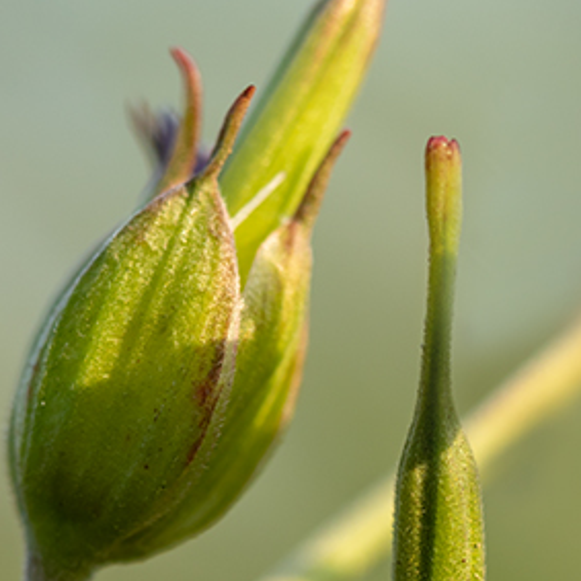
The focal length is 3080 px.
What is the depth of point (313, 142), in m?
0.065
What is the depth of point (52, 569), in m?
0.066
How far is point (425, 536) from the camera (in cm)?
5.8
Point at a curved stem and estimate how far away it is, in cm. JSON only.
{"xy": [557, 389], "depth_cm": 8.1}
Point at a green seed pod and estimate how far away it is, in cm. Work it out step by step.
Pixel: (163, 368)
Edge pixels: (66, 579), (249, 93)
Apparent size = √((249 - 66)² + (579 - 93)²) = 519 px
True size ≈ 1.1 cm
Distance = focal length · true size / apparent size = 3080 · 1.1 / 519 = 6.5 cm
